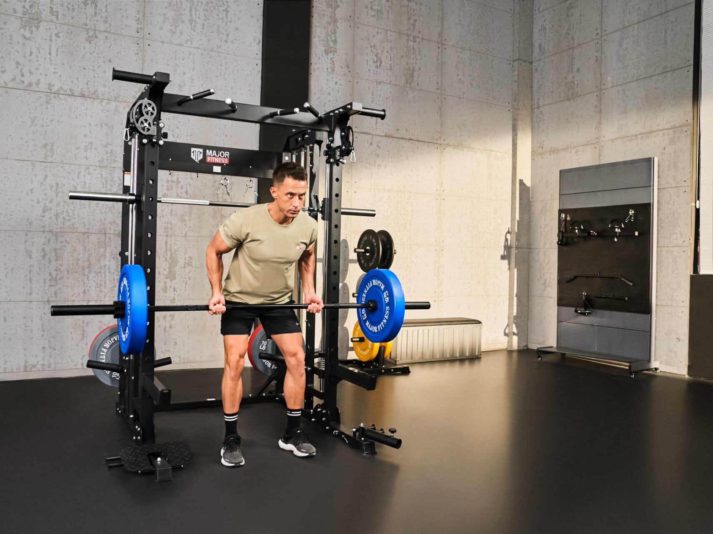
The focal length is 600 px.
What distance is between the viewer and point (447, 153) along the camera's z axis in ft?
22.1

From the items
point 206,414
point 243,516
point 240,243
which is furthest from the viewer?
point 206,414

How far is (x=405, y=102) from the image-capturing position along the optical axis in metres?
6.44

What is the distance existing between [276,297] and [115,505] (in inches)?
48.9

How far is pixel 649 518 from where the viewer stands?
2.45 meters

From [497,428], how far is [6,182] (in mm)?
4155

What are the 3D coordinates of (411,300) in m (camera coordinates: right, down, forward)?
(0.58, 0.36, 6.37)

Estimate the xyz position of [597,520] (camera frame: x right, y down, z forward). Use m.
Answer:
(0.98, 1.04, 2.44)

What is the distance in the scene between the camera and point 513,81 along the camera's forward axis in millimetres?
7220

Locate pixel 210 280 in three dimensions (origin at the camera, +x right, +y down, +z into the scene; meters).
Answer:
(-0.73, 0.07, 2.98)

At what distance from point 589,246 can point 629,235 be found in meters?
0.47

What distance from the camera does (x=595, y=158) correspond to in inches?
256

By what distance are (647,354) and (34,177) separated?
5.80 meters

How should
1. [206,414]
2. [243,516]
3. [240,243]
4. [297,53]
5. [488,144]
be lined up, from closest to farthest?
[243,516] < [240,243] < [206,414] < [297,53] < [488,144]

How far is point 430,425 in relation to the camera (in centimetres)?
382

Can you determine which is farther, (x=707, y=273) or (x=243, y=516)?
(x=707, y=273)

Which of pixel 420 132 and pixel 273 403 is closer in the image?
pixel 273 403

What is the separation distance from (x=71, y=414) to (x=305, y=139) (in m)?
2.37

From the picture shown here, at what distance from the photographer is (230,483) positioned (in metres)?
2.75

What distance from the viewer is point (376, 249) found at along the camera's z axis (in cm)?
552

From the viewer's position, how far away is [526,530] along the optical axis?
92.0 inches

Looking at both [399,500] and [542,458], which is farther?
[542,458]

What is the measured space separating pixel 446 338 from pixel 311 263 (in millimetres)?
3278
